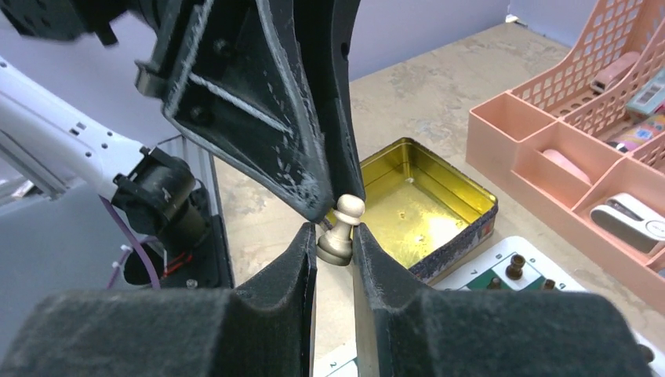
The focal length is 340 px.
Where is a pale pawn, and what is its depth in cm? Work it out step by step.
Position in the image: (333, 250)
Opposite edges: (330, 263), (349, 195)
Span in pixels = sqrt((349 - 330)^2 + (263 - 195)^2) = 71 px
True span ≈ 2.8 cm
Depth = focal length * true span / span in pixels = 340 * 2.8 / 71 = 13.4 cm
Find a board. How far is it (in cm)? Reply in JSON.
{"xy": [472, 276], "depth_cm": 38.2}
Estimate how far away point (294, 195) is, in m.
0.132
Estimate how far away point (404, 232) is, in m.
0.439
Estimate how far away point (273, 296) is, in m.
0.071
